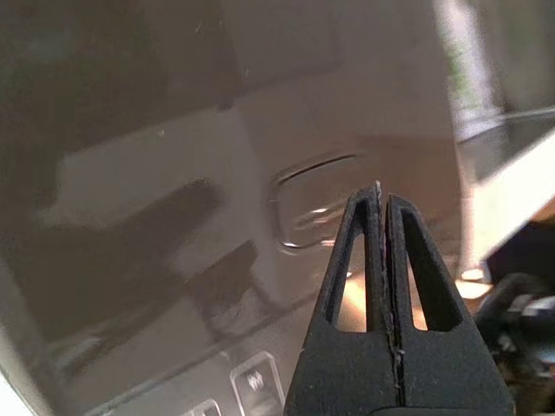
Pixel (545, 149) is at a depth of 28.3 inches.
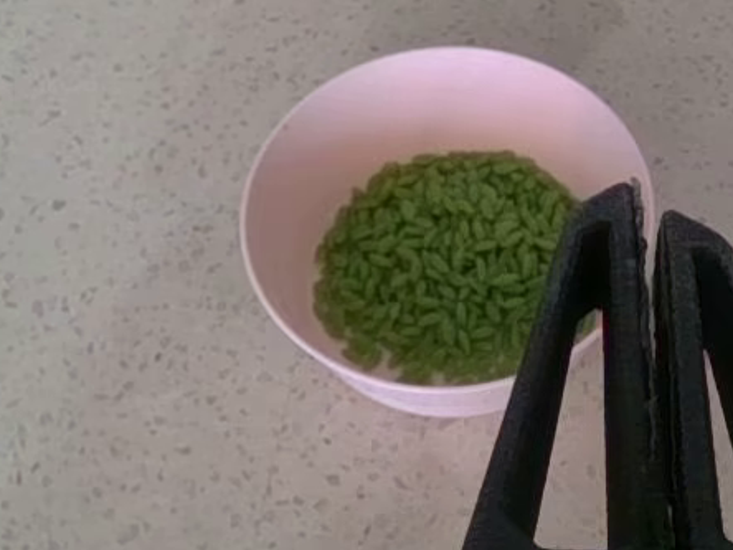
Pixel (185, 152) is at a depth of 15.2 inches.
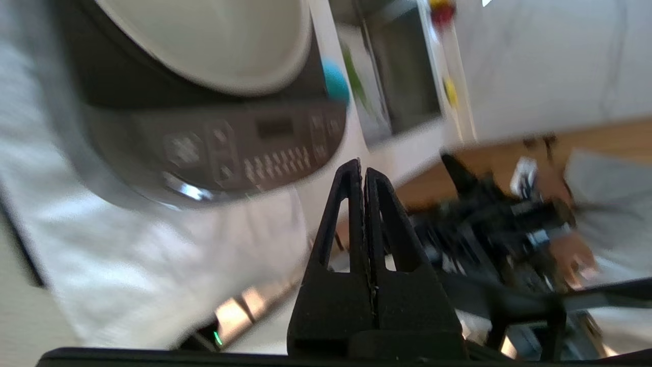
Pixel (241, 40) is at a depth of 16.3 inches.
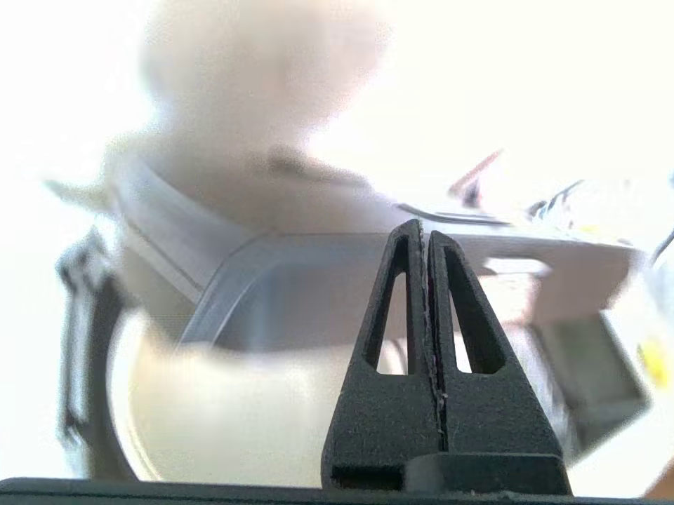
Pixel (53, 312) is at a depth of 18.4 inches.
